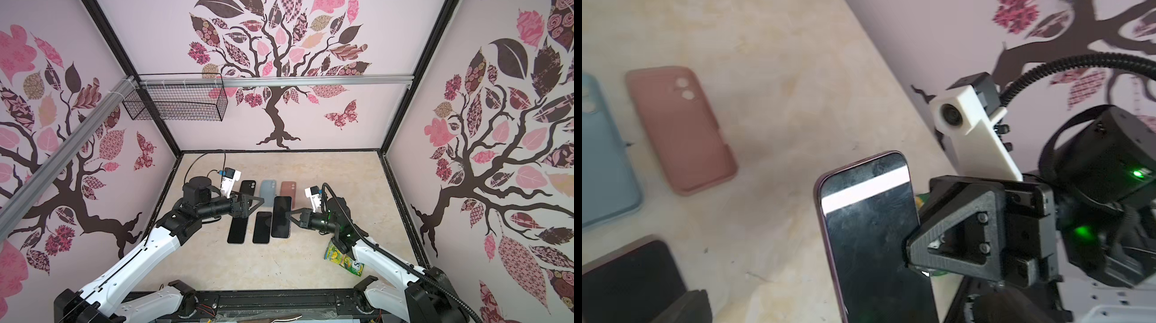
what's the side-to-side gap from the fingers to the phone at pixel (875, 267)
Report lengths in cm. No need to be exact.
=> right by 2
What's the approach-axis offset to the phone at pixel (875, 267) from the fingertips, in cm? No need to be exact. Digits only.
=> 8
